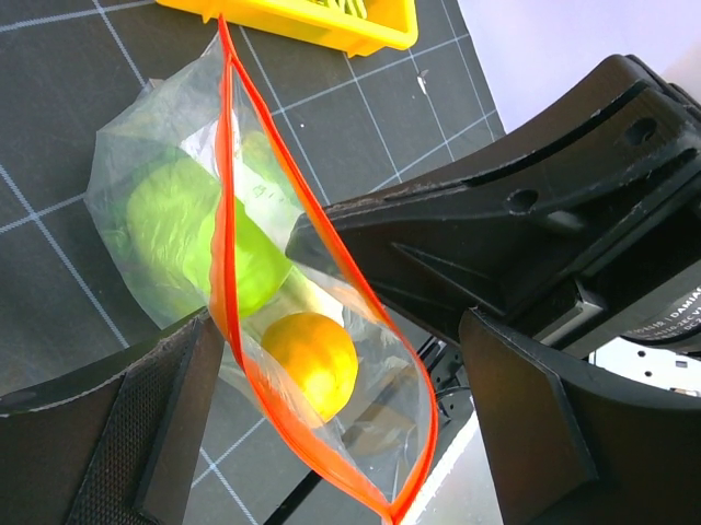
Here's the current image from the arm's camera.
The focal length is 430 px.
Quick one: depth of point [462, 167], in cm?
14.5 centimetres.
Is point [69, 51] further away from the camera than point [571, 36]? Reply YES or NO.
NO.
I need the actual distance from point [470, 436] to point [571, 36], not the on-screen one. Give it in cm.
52.7 centimetres.
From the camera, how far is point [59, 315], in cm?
27.3 centimetres.
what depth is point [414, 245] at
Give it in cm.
14.6 centimetres.
